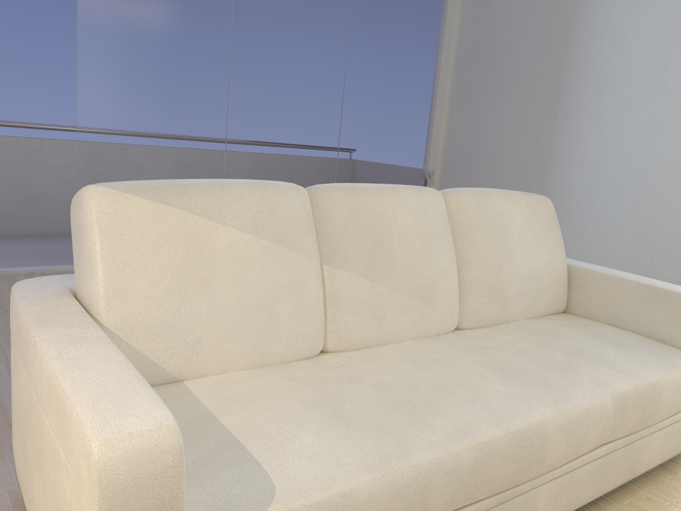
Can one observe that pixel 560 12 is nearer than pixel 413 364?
No

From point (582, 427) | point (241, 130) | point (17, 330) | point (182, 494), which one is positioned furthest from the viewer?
point (241, 130)

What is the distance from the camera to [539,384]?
1629 mm

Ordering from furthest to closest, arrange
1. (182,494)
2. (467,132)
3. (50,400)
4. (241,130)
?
(467,132), (241,130), (50,400), (182,494)

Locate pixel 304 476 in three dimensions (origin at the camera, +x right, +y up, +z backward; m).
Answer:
(-0.07, -0.41, -1.10)

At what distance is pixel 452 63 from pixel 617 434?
13.8 feet

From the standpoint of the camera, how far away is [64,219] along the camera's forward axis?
469 cm

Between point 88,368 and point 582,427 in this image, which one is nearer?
point 88,368

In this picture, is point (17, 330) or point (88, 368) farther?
point (17, 330)

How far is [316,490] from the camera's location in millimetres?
1067

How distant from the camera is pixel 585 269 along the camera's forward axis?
2.40m

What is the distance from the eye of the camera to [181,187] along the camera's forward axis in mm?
1491

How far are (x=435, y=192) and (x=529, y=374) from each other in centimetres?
70

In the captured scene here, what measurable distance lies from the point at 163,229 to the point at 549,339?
4.37 ft

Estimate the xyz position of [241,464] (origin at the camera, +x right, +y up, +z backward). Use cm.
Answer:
(-19, -39, -111)

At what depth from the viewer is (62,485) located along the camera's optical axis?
0.96m

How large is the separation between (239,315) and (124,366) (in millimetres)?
498

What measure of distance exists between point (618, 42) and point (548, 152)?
884 mm

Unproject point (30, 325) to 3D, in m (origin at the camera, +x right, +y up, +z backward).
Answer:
(-0.63, -0.14, -1.19)

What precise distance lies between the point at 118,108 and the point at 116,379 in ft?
10.3

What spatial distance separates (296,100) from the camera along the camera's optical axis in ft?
14.6

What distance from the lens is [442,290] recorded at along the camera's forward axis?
6.46 ft

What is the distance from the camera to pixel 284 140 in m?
4.48
